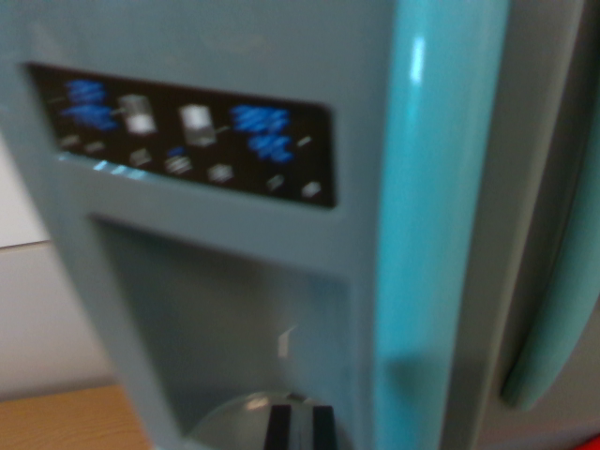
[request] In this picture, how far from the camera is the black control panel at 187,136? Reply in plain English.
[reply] 14.9 centimeters from the camera.
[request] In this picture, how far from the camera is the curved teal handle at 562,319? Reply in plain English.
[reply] 23.0 centimeters from the camera.
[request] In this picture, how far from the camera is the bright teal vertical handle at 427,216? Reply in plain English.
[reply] 11.7 centimeters from the camera.
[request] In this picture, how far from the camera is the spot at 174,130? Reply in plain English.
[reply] 15.0 centimeters from the camera.
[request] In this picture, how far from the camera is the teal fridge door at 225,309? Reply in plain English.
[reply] 25.6 centimeters from the camera.
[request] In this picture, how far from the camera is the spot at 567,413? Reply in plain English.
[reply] 30.6 centimeters from the camera.
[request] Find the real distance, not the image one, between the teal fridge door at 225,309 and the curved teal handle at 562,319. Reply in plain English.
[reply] Roughly 14.0 centimeters.
